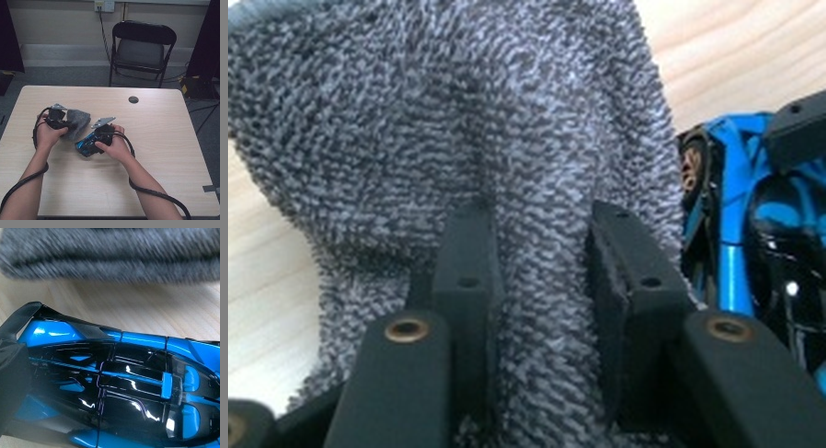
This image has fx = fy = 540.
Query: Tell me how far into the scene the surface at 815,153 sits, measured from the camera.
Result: 166 millimetres.
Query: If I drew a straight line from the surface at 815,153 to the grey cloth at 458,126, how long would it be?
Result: 124 millimetres.
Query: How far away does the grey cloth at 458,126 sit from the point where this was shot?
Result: 91 millimetres.
